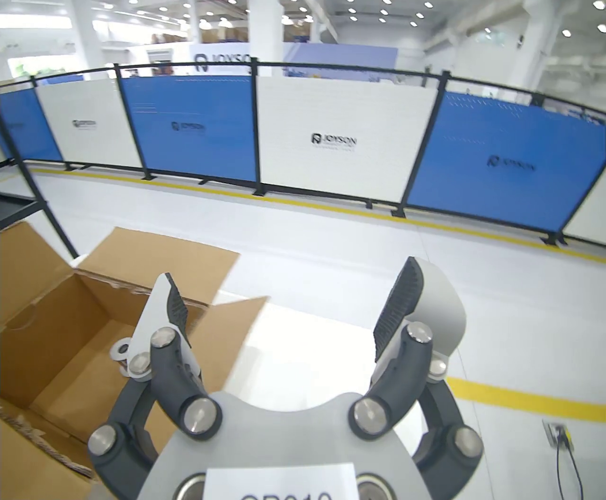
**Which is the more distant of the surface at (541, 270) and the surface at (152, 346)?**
The surface at (541, 270)

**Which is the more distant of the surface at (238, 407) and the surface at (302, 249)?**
The surface at (302, 249)

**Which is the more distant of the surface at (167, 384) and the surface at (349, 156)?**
The surface at (349, 156)

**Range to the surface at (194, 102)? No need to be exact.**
2.2 m

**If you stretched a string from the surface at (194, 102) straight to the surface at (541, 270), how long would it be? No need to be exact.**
3.4 m

